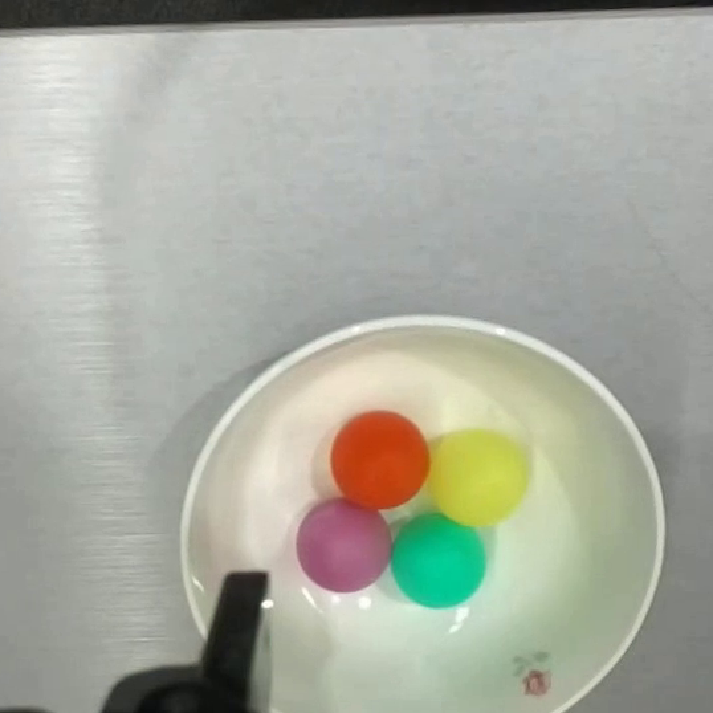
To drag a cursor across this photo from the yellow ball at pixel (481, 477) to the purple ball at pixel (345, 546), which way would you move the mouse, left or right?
Left.
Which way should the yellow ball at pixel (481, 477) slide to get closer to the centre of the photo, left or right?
Left.
